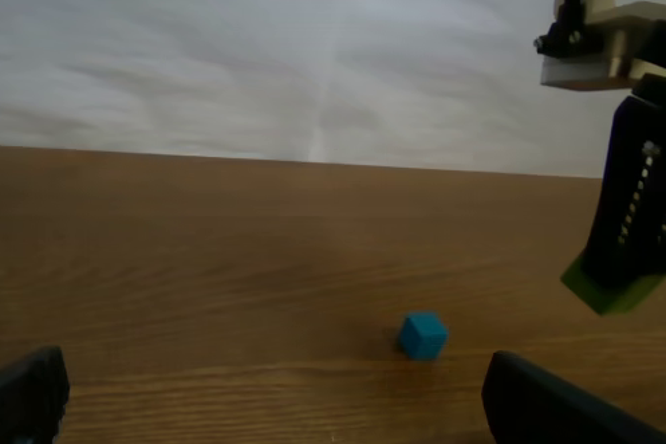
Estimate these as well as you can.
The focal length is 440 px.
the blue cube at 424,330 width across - 3.7 centimetres
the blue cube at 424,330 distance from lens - 35.1 centimetres
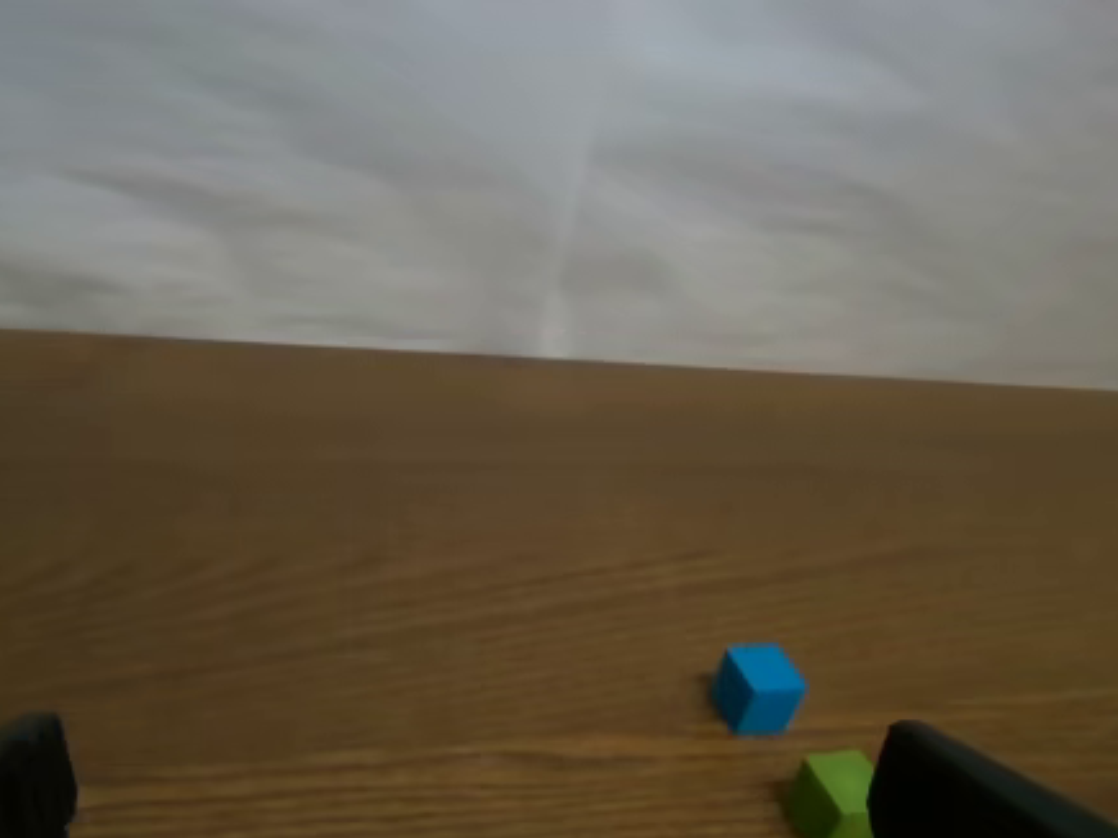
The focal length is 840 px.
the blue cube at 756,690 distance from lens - 34.8 centimetres
